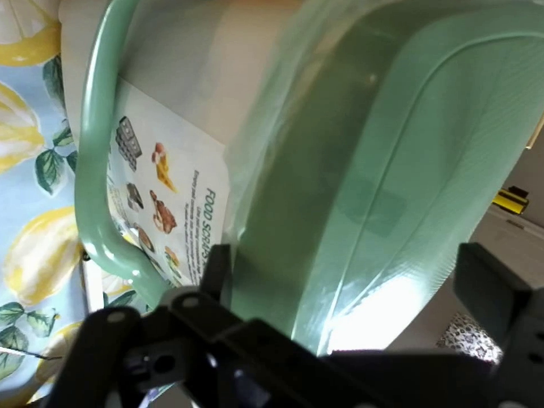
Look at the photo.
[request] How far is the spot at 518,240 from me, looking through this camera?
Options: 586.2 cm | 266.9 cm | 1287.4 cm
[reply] 266.9 cm
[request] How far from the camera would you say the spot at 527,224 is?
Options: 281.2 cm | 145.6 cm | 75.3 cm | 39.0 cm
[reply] 281.2 cm
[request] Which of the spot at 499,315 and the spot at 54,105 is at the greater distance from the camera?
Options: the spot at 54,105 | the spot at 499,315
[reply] the spot at 54,105
